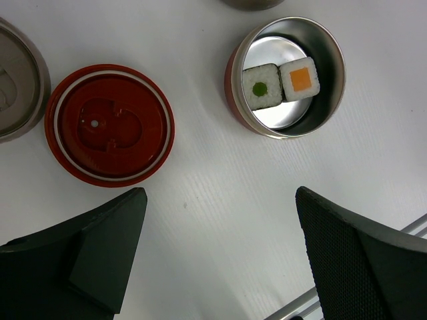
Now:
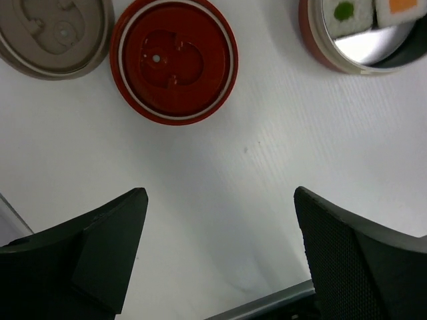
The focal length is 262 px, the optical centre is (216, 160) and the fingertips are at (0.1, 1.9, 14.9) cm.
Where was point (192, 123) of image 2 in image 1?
[133, 184]
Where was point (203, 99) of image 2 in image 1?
[143, 160]
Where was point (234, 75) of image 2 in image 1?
[171, 138]
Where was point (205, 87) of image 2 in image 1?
[144, 149]
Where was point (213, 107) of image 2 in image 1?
[153, 167]
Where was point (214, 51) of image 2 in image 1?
[152, 116]
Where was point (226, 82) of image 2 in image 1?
[164, 144]
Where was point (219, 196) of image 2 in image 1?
[161, 252]
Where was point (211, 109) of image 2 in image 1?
[151, 169]
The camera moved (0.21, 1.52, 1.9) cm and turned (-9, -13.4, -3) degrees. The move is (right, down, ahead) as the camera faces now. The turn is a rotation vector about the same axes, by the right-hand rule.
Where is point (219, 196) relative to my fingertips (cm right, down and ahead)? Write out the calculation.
Same point in image 1: (161, 252)
Lens distortion: small
Without the rotation = (161, 252) rotated by (9, 13.4, 3) degrees = (221, 205)
Parallax in y = 205 - 196 = 9 px, too small to triangulate
Depth by eye ≈ 29.5 cm
Right of the camera = (x - centre x) · depth / focal length = (219 - 216) · 29.5 / 262 = 0.3 cm
Down from the camera = (y - centre y) · depth / focal length = (196 - 160) · 29.5 / 262 = 4.1 cm
Offset = (right, down, depth) - fingertips = (0.3, 4.1, 29.5) - (0.1, 1.9, 14.9) = (0.2, 2.2, 14.6) cm
Between the fingers? no
